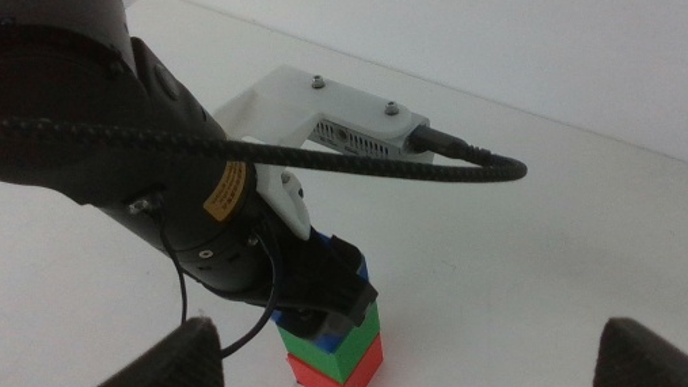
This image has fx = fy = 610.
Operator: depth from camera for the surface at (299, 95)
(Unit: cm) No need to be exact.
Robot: It's about 31 cm away.
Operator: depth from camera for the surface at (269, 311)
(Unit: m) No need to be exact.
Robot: 0.30 m, roughly.
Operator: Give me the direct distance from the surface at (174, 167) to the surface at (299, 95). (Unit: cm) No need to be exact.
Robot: 10 cm
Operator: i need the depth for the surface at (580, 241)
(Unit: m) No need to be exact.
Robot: The depth is 0.54 m.
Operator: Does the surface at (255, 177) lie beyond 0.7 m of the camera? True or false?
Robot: false
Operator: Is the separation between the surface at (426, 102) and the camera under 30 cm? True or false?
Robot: false
